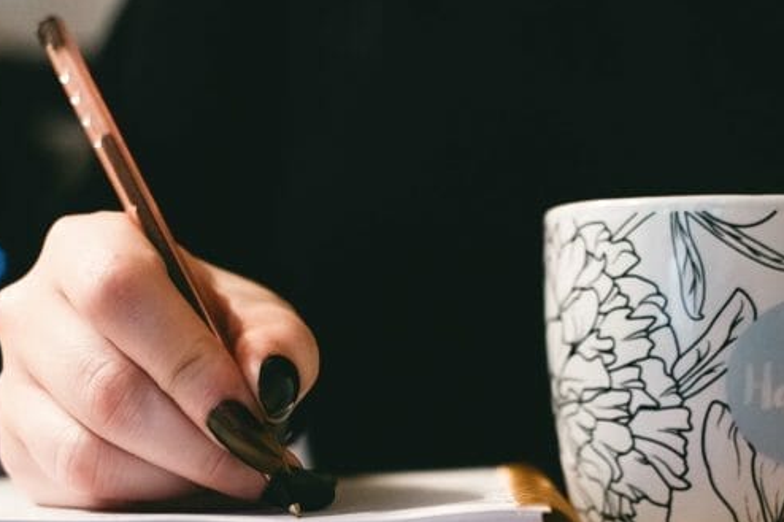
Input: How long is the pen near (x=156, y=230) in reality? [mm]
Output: 135
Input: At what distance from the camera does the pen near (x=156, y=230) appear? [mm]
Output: 443
